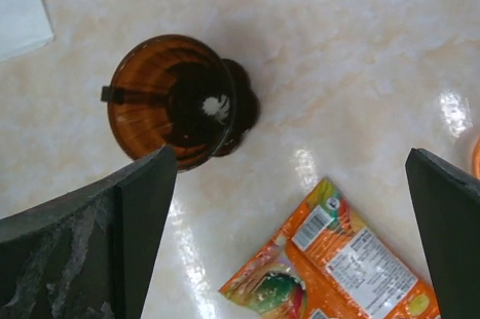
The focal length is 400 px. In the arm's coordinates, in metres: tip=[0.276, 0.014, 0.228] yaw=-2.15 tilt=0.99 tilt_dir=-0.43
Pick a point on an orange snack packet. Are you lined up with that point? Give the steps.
Orange snack packet: at (325, 282)
Where the gripper would land if lowered vertically: (344, 147)
Gap right in the picture ~ -0.013 m
Gap up in the picture ~ -0.110 m
Picture right, in the arm's axes = (cos(yaw), sin(yaw)) = (cos(-2.15), sin(-2.15)) = (-0.547, -0.837)
Picture up, in the arm's axes = (-sin(yaw), cos(yaw)) = (0.837, -0.547)
Move = gap right * picture right + gap up * picture up = -0.013 * (-0.547, -0.837) + (-0.110) * (0.837, -0.547) = (-0.085, 0.071) m
Target = tip + move = (0.276, 0.014) + (-0.085, 0.071) = (0.191, 0.085) m
Length of the move = sqrt((-0.085)**2 + 0.071**2) = 0.111 m
Lined up (within 0.02 m)? 0.111 >= 0.02, so no
